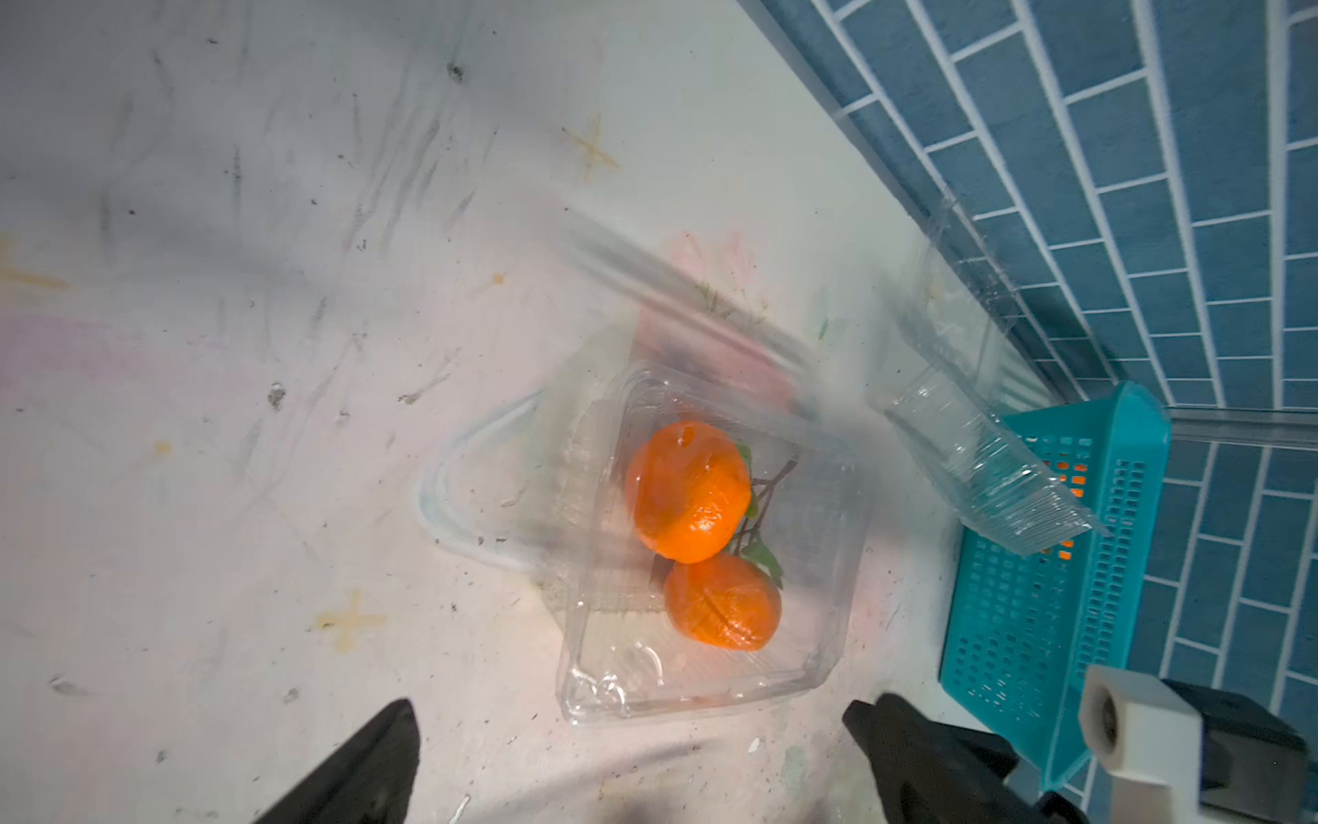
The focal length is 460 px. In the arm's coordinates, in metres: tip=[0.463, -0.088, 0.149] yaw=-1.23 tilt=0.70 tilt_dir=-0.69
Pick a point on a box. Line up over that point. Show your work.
Box: pixel (812, 664)
Where the gripper would land: (467, 529)
Gap right in the image ≈ 0.255 m
Gap up in the image ≈ -0.152 m
Image right, in the arm's axes = (cos(yaw), sin(yaw)) = (cos(-1.23), sin(-1.23)) = (0.334, -0.942)
Image up, in the arm's axes = (-sin(yaw), cos(yaw)) = (0.942, 0.334)
Move = gap right × image right + gap up × image up = 0.255 × (0.334, -0.942) + (-0.152) × (0.942, 0.334) = (-0.058, -0.291) m
Goal = tip + move = (0.463, -0.088) + (-0.058, -0.291) = (0.405, -0.379) m
Distance to move = √((-0.058)² + (-0.291)²) = 0.297 m
Lined up before moving (within 0.02 m)? 0.297 ≥ 0.02, so no
